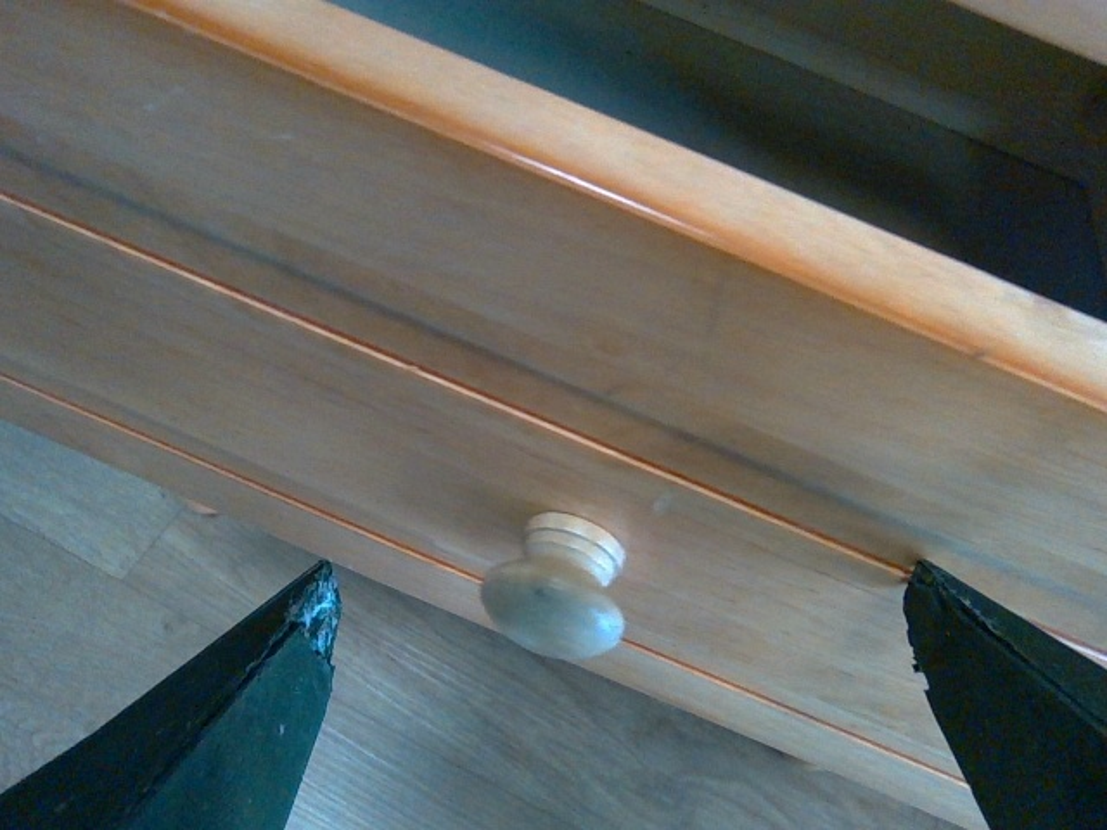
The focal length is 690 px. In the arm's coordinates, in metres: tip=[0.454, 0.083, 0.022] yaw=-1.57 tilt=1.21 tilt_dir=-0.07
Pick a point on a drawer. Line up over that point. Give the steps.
Drawer: pixel (571, 346)
Spot straight below the gripper: (608, 577)
Error right in the image ≈ -0.014 m
Error up in the image ≈ 0.008 m
Image right, in the arm's axes = (cos(yaw), sin(yaw)) = (cos(-1.57), sin(-1.57)) = (0.001, -1.000)
Image up, in the arm's axes = (-sin(yaw), cos(yaw)) = (1.000, 0.001)
Move = error right × image right + error up × image up = -0.014 × (0.001, -1.000) + 0.008 × (1.000, 0.001) = (0.008, 0.014) m
New position = tip + move = (0.454, 0.083) + (0.008, 0.014) = (0.462, 0.097) m
Length of the move = √(0.008² + 0.014²) = 0.016 m
Lined up before the move (within 0.02 m)? 0.016 < 0.02, so yes
